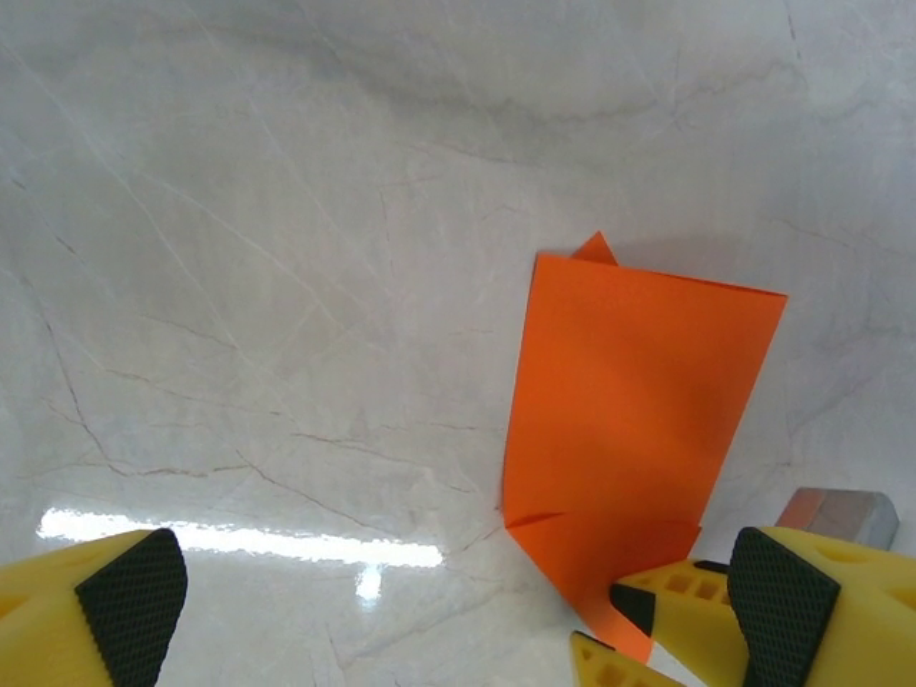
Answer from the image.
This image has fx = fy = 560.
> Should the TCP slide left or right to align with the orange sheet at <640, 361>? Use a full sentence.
Compared with the jaws, the orange sheet at <640, 361> is off to the right.
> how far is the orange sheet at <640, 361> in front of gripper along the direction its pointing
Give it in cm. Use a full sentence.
Along where the gripper points, the separation between its tips and the orange sheet at <640, 361> is 12.8 cm.
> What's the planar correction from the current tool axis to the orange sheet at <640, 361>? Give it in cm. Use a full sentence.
The sideways and vertical offset from the gripper's axis to the orange sheet at <640, 361> is 7.5 cm to the right and 3.0 cm down.
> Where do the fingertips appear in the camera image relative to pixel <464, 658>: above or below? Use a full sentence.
The fingertips appear above pixel <464, 658> in the camera image.
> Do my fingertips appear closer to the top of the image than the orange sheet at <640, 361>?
No.
